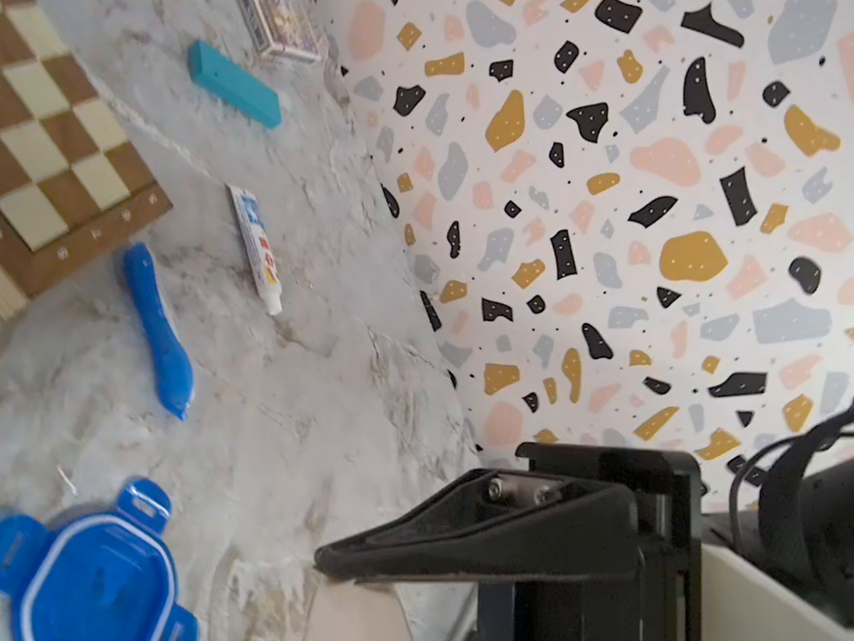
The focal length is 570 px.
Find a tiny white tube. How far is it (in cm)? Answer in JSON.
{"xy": [262, 260], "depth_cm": 45.6}
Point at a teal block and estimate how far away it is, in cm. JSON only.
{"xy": [224, 78], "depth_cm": 47.2}
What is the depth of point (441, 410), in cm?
68.9
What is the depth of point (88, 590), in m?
0.300
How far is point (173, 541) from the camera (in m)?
0.349
